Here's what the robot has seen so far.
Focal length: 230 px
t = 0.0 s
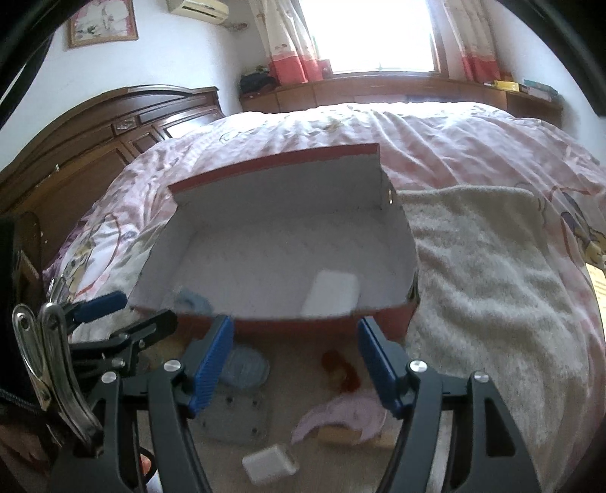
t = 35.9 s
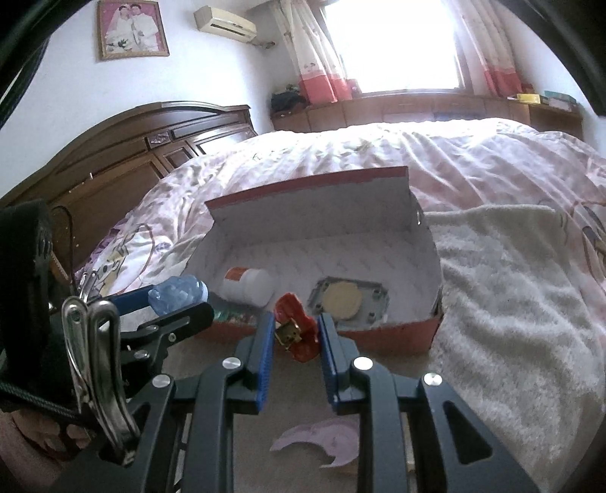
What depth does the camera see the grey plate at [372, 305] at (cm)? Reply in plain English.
The grey plate at [372, 305] has a depth from the camera of 17.8 cm.
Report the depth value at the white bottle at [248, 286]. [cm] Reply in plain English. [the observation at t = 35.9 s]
The camera's distance to the white bottle at [248, 286] comes out to 23.3 cm.
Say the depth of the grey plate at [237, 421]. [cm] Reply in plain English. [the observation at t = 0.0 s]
The estimated depth of the grey plate at [237, 421] from the camera is 14.8 cm.
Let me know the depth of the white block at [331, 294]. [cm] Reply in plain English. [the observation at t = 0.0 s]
The depth of the white block at [331, 294] is 18.7 cm.
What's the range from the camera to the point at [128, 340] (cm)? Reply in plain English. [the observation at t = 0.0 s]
The distance from the camera to the point at [128, 340] is 10.2 cm.
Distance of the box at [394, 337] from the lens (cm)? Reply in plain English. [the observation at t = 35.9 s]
The scene depth at the box at [394, 337] is 14.8 cm.
